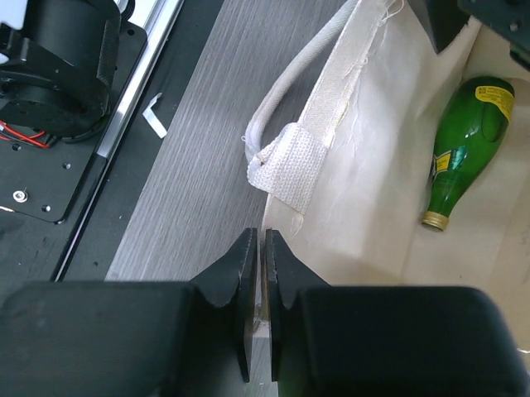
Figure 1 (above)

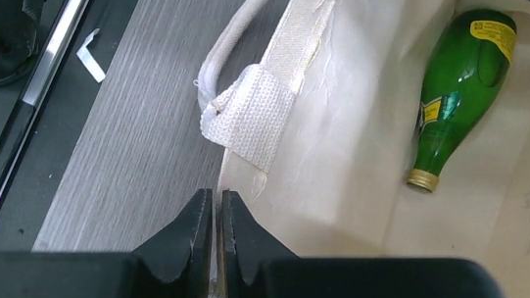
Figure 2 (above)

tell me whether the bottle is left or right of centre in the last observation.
Right
